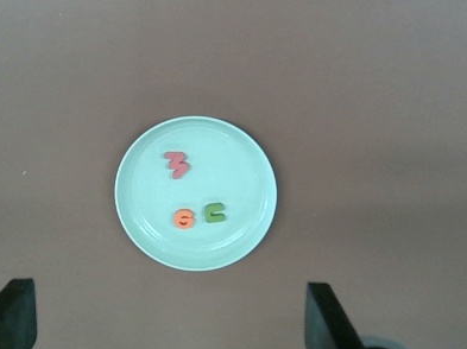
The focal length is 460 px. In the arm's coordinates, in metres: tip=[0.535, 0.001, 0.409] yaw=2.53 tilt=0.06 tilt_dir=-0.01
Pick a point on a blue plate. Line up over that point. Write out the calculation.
Blue plate: at (195, 183)
Where the gripper would land: (209, 124)
Error right in the image ≈ -0.019 m
Error up in the image ≈ -0.076 m
Image right, in the arm's axes = (cos(yaw), sin(yaw)) = (cos(2.53), sin(2.53)) = (-0.819, 0.574)
Image up, in the arm's axes = (-sin(yaw), cos(yaw)) = (-0.574, -0.819)
Move = error right * image right + error up * image up = -0.019 * (-0.819, 0.574) + (-0.076) * (-0.574, -0.819) = (0.059, 0.051) m
Target = tip + move = (0.535, 0.001) + (0.059, 0.051) = (0.594, 0.052) m
Length of the move = sqrt(0.059^2 + 0.051^2) = 0.078 m
Lined up before moving (within 0.02 m)? 0.078 >= 0.02, so no
